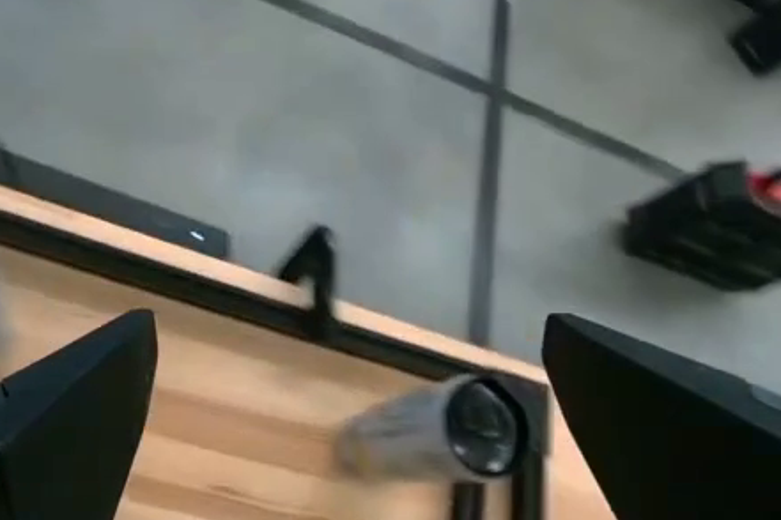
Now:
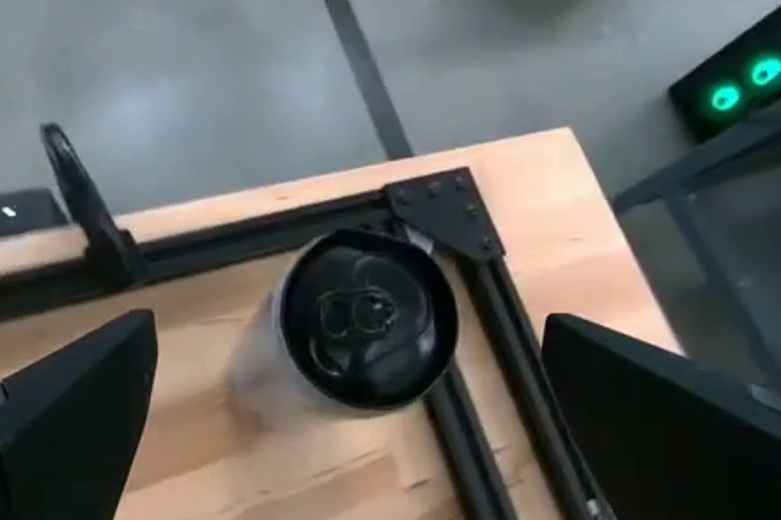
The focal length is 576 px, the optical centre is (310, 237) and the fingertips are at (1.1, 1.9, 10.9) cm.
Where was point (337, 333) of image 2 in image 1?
[471, 425]
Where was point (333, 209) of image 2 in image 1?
[452, 363]
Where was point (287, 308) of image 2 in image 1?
[450, 403]
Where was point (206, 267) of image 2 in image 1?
[363, 355]
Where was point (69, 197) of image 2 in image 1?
[319, 275]
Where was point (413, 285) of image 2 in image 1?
[512, 425]
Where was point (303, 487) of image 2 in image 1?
out of view
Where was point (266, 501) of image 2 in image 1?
[326, 517]
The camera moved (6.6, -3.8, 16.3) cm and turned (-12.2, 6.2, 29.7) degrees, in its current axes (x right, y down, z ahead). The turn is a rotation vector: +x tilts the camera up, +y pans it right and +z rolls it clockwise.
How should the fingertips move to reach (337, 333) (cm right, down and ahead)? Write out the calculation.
Same point in image 1: (471, 425)
Lens distortion: small
Corrected for the turn = (471, 425) rotated by (12.2, -6.2, -29.7) degrees = (441, 216)
Disparity in y = 216 - 333 = -117 px
Pixels from centre = 216 - 237 = -21 px
Depth = (focal length * move down - pixels from centre * move ahead) / disparity = (576 * (-3.8) - (-21) * 16.3) / (-117) = (-2188.8 - (-342.3)) / (-117) = -1846.5 / (-117) = 15.8 cm
Right of the camera = (x - centre x) * depth / focal length = (337 - 310) * 15.8 / 576 = 0.7 cm
Down from the camera = (y - centre y) * depth / focal length = (333 - 237) * 15.8 / 576 = 2.6 cm
Offset = (right, down, depth) - fingertips = (0.7, 2.6, 15.8) - (1.1, 1.9, 10.9) = (-0.4, 0.7, 4.9) cm
Between the fingers? no
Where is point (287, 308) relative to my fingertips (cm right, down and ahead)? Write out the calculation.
Same point in image 1: (450, 403)
Lens distortion: small
Corrected for the turn = (450, 403) rotated by (12.2, -6.2, -29.7) degrees = (415, 208)
Disparity in x = 415 - 287 = 128 px
Pixels from centre = 415 - 310 = 105 px
Depth = (focal length * move right - pixels from centre * move ahead) / disparity = (576 * 6.6 - 105 * 16.3) / 128 = (3801.6 - 1711.5) / 128 = 2090.1 / 128 = 16.3 cm
Right of the camera = (x - centre x) * depth / focal length = (287 - 310) * 16.3 / 576 = -0.7 cm
Down from the camera = (y - centre y) * depth / focal length = (308 - 237) * 16.3 / 576 = 2.0 cm
Offset = (right, down, depth) - fingertips = (-0.7, 2.0, 16.3) - (1.1, 1.9, 10.9) = (-1.8, 0.1, 5.4) cm
Between the fingers? no
